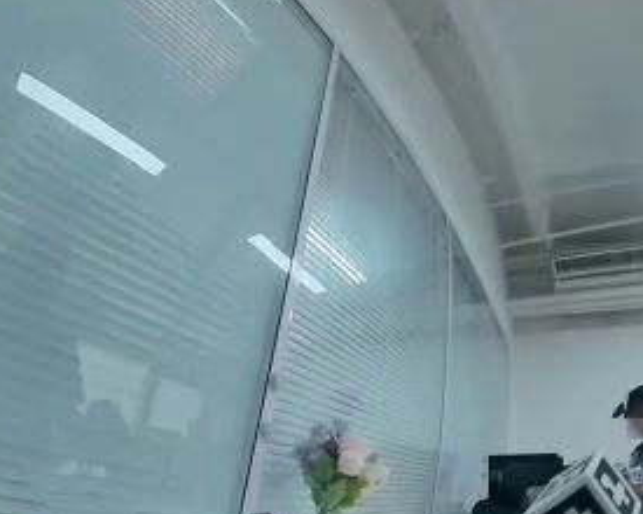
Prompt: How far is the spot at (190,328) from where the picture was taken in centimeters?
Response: Estimated at 55.4 centimeters.

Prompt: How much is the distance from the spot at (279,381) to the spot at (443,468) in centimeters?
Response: About 122.4 centimeters, straight-line.

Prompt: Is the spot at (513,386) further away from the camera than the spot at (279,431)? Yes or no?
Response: yes

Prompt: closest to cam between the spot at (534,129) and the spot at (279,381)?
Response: Should be the spot at (279,381).

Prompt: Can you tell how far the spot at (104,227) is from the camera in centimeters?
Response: The depth is 47.4 centimeters.

